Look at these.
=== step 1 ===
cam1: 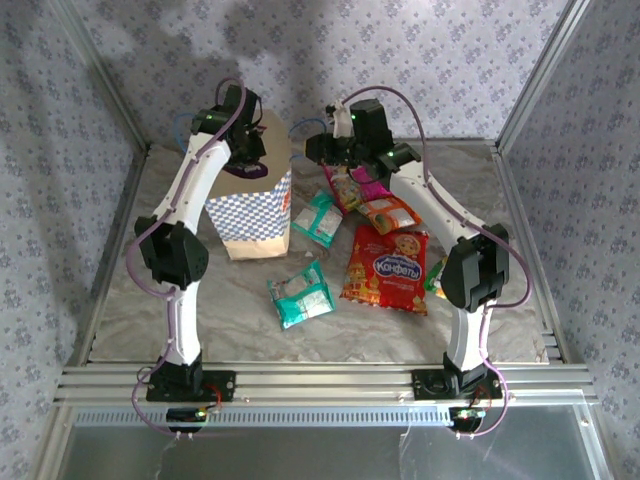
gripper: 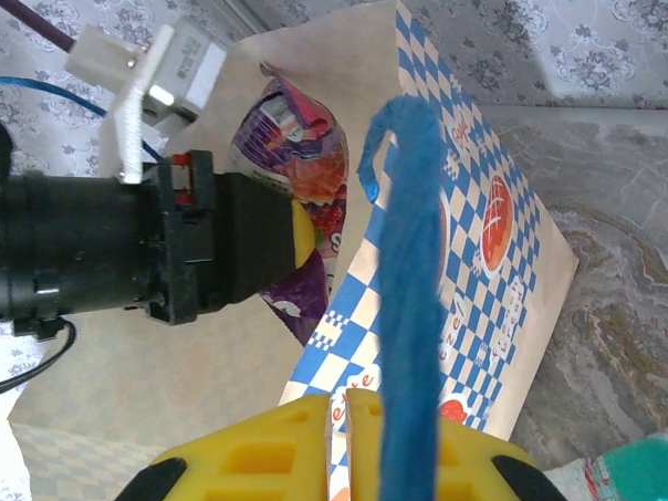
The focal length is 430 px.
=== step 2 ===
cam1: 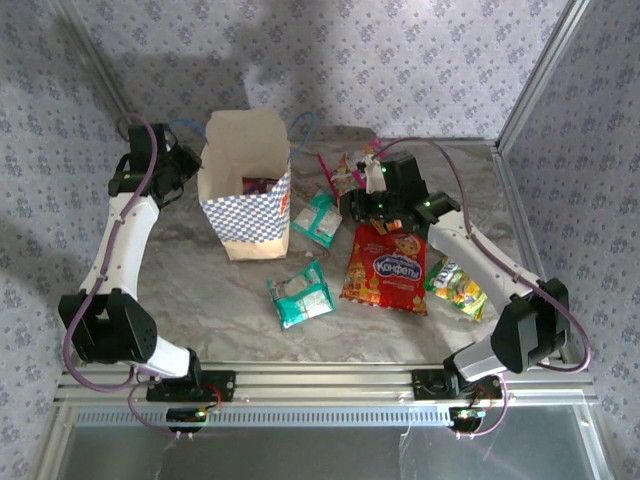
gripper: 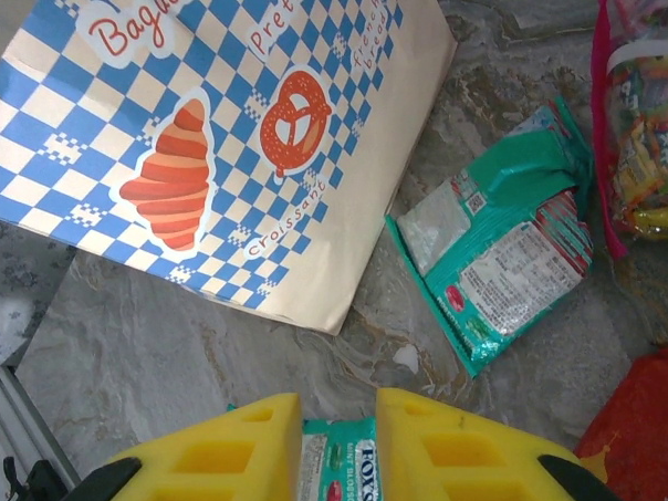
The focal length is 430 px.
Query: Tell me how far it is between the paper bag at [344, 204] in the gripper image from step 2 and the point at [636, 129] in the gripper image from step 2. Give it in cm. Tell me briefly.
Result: Just about 17.6cm.
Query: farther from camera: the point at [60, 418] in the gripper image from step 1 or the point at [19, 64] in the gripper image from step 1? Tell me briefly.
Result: The point at [19, 64] in the gripper image from step 1 is farther.
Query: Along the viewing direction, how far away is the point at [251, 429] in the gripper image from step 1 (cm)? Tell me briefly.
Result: 7.3cm or so.
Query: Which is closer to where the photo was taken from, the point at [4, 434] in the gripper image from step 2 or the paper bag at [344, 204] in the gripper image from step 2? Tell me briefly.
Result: The paper bag at [344, 204] in the gripper image from step 2.
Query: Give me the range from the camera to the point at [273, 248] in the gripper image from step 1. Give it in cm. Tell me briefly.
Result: Around 20.4cm.
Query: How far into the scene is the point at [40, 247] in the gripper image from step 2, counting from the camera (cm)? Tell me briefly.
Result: It's roughly 64.1cm from the lens.
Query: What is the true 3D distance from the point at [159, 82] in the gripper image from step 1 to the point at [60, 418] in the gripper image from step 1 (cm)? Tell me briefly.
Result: That's roughly 20.5cm.
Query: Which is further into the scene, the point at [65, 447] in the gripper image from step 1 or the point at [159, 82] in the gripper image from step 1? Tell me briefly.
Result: The point at [65, 447] in the gripper image from step 1, I'd say.
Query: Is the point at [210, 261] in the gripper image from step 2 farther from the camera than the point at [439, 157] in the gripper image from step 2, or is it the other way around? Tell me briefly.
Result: The point at [439, 157] in the gripper image from step 2 is the more distant one.
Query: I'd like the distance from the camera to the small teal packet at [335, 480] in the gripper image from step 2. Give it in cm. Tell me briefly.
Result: It's roughly 28.6cm from the lens.
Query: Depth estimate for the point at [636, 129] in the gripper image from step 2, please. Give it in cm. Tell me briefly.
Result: About 24.6cm from the camera.
